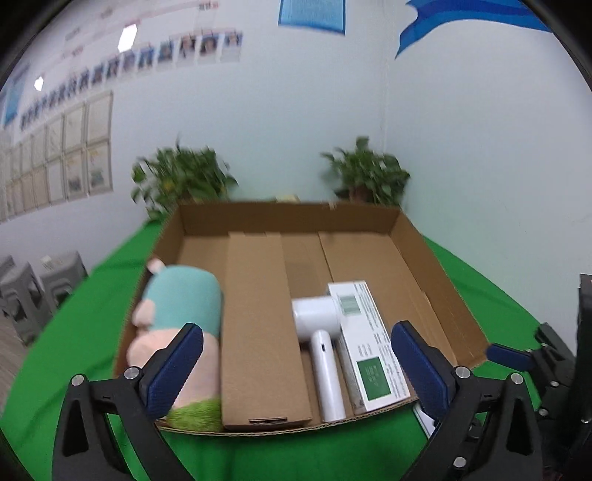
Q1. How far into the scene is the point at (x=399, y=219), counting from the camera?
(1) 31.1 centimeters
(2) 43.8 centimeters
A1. (2) 43.8 centimeters

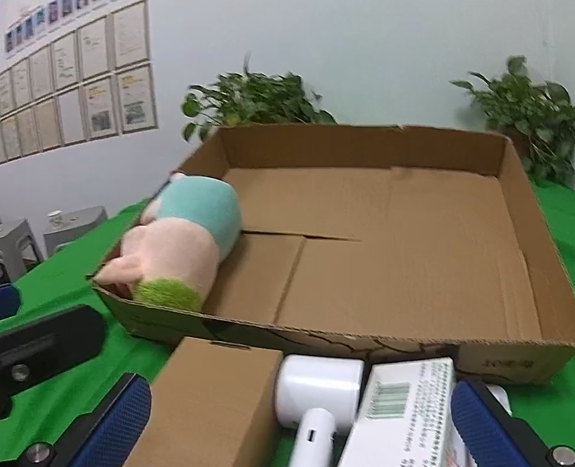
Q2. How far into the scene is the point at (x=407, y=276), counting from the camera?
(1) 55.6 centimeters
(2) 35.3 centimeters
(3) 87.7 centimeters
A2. (2) 35.3 centimeters

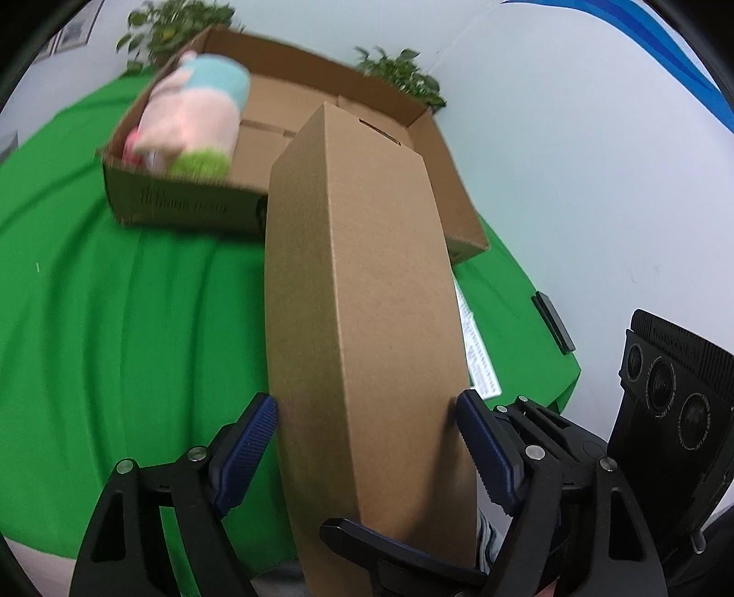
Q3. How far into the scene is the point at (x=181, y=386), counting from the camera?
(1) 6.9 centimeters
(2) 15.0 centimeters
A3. (2) 15.0 centimeters

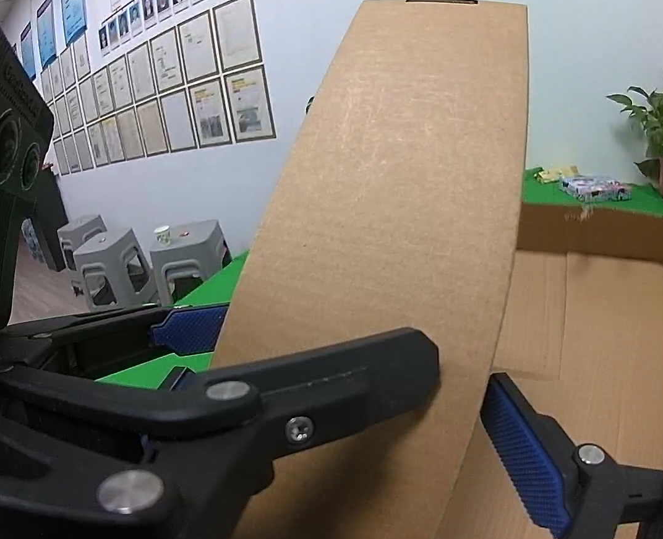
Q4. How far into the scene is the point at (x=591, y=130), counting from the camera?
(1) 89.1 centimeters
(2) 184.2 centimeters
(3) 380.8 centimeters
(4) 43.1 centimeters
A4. (1) 89.1 centimeters

